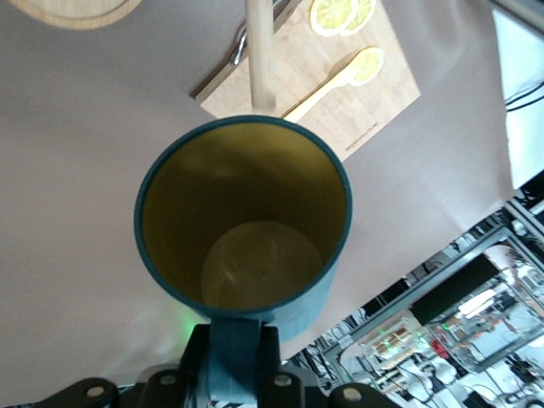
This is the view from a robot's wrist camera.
What's the camera's distance to the point at x=166, y=316?
a) 44.9 centimeters
b) 22.4 centimeters
c) 89.8 centimeters
c

How far away does the cup near x=241, y=216 sit from the point where this was shot?
a) 12.8 centimeters
b) 20.5 centimeters
b

Depth to the point at x=234, y=381, please.
a) 13.6 centimeters
b) 9.3 centimeters
a

